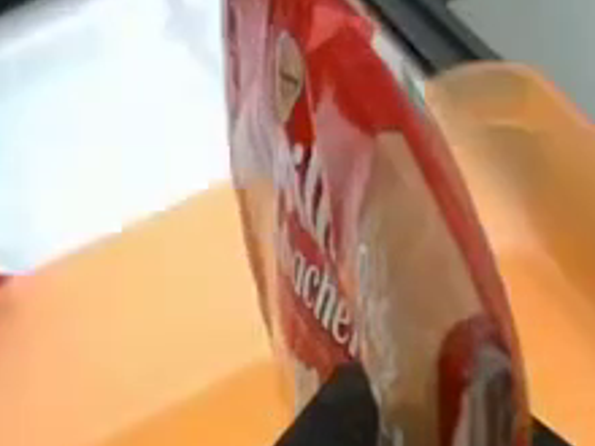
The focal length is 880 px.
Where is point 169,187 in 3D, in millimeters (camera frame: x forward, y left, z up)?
(358, 53, 14)

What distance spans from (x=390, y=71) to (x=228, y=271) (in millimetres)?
172

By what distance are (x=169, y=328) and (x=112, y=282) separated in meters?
0.024

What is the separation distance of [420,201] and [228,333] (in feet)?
0.626

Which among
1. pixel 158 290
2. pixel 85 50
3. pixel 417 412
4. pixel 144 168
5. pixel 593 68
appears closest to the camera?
pixel 417 412

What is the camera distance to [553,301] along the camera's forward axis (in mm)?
261

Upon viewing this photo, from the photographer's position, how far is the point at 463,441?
0.070m

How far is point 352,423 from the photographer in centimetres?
8.5

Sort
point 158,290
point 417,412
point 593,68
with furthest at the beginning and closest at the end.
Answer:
point 593,68
point 158,290
point 417,412

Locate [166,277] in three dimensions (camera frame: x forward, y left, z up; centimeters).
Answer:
(24.6, 3.7, -1.5)

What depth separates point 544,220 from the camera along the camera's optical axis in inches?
10.43

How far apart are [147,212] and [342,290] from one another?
25.8 cm

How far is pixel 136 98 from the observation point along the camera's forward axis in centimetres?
40.6

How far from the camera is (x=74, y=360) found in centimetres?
25.1

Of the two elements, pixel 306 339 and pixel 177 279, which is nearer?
pixel 306 339

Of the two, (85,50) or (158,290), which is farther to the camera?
(85,50)

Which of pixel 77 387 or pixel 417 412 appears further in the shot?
pixel 77 387

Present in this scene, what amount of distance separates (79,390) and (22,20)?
29.3 cm

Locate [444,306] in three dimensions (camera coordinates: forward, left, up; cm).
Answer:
(7.5, -1.3, -0.7)

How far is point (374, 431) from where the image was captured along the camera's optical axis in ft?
0.275

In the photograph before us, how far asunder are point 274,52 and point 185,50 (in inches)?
12.40

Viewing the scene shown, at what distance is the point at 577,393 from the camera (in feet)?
0.798

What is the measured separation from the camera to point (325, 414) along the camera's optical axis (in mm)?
88
